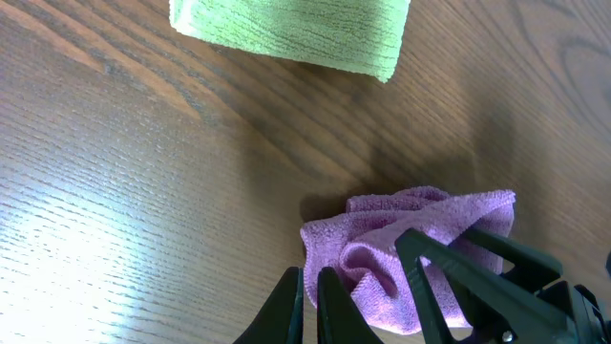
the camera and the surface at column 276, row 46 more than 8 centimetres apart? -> yep
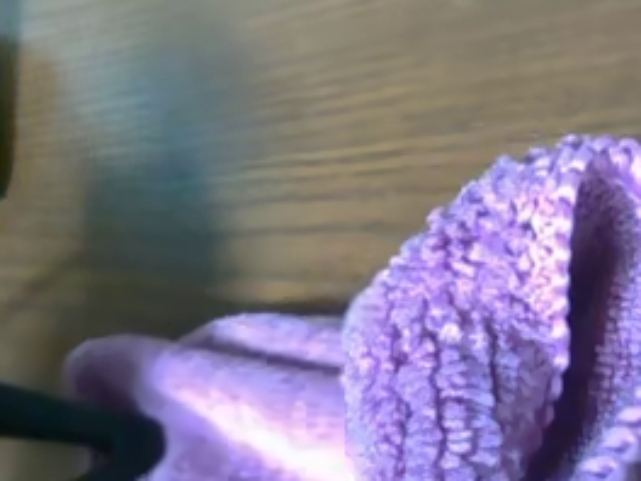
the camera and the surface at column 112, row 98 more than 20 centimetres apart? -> yep
